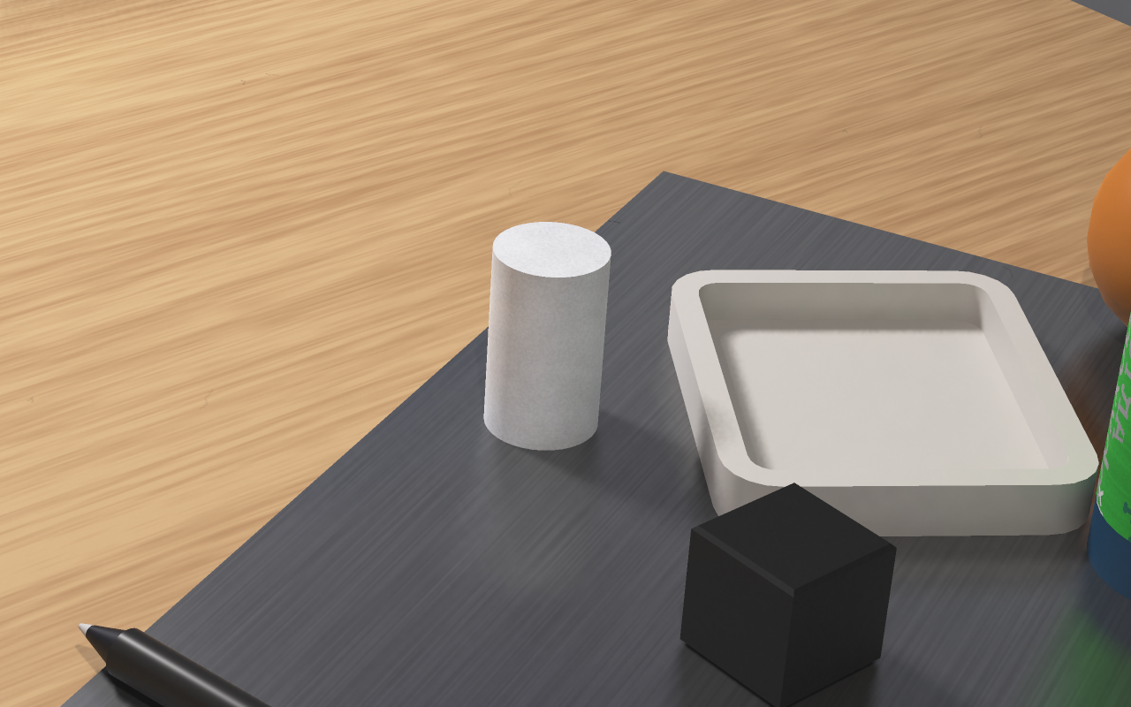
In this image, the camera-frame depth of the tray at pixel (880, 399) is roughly 69.8cm.
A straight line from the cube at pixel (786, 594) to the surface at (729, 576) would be 1.8cm long.
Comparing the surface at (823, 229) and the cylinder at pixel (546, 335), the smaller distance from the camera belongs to the cylinder at pixel (546, 335).
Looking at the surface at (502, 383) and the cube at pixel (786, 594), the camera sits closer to the cube at pixel (786, 594).
